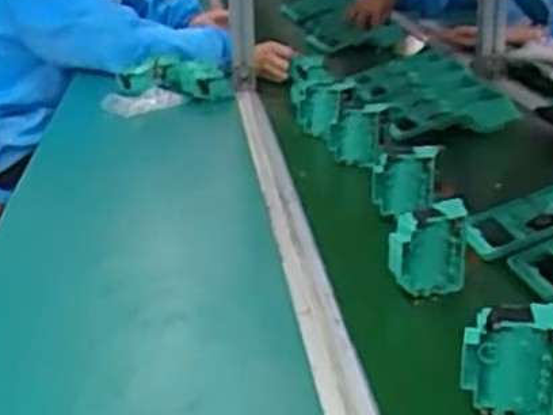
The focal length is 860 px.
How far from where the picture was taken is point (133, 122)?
1.495m

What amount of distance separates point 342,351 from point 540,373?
0.152 m

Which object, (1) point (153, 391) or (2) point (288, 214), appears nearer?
(1) point (153, 391)

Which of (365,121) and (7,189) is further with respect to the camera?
(7,189)

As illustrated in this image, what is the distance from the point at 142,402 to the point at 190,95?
873 mm

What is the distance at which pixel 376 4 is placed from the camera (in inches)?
75.77

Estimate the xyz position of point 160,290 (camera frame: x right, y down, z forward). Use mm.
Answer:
(-108, 77, 798)

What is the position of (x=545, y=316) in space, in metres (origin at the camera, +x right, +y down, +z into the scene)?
(0.178, 0.072, 0.576)

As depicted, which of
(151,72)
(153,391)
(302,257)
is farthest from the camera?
(151,72)

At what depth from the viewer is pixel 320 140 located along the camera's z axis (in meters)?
1.225

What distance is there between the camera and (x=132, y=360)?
66.4 centimetres

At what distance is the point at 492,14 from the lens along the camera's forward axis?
2340 millimetres

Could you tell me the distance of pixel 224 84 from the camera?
140.2 cm

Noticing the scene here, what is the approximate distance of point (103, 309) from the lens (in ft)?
2.487

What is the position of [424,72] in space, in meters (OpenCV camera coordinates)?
(0.252, -0.229, 1.471)

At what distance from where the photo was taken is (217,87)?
1.391m

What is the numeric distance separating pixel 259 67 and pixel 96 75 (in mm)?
305

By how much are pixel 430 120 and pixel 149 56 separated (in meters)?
0.593

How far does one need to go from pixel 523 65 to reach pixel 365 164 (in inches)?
23.97

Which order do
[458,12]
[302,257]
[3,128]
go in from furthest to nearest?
1. [458,12]
2. [3,128]
3. [302,257]

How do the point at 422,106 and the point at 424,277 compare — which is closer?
the point at 424,277

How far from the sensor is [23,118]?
1738mm

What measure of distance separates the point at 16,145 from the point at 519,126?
101.3cm
